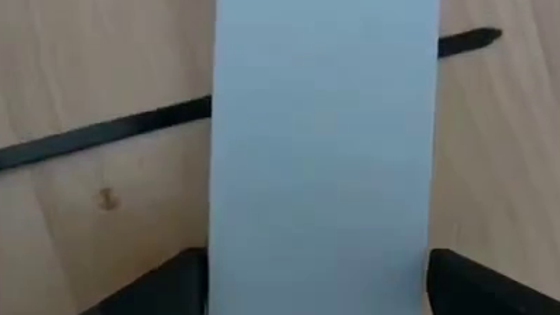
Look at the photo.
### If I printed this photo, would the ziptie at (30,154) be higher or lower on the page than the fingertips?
Higher.

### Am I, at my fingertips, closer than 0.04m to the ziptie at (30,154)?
No.

